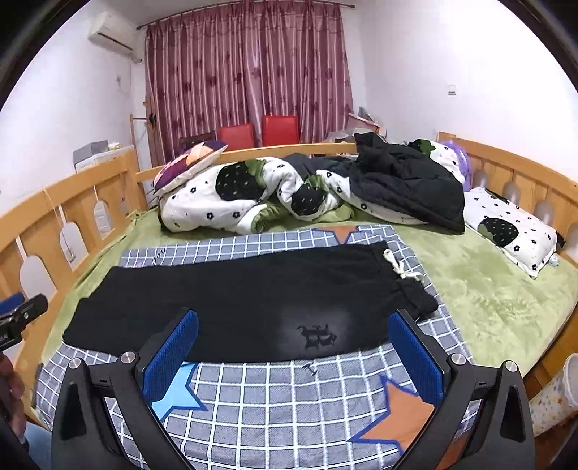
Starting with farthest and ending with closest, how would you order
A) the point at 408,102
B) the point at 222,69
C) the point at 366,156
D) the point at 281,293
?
the point at 222,69 → the point at 408,102 → the point at 366,156 → the point at 281,293

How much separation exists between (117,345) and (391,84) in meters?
2.609

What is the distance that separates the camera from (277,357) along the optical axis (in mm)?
366

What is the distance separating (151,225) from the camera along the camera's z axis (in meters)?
0.946

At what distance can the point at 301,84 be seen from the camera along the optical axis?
6.567ft

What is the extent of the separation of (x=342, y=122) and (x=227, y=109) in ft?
4.344

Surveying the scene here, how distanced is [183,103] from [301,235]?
7.461 feet

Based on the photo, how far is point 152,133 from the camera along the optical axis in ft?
6.472

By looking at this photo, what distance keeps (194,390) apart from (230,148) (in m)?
2.241

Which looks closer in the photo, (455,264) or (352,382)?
(352,382)

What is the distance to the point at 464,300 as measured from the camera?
1.400 feet

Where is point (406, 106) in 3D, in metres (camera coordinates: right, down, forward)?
(1.009, -1.247, 1.509)

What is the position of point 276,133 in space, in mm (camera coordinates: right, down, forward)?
(-175, -1155, 2073)

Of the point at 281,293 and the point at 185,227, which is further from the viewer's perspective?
the point at 185,227

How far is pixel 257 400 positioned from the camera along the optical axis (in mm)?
293

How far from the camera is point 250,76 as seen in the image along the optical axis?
1810 mm

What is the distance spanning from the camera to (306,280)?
54.1 cm
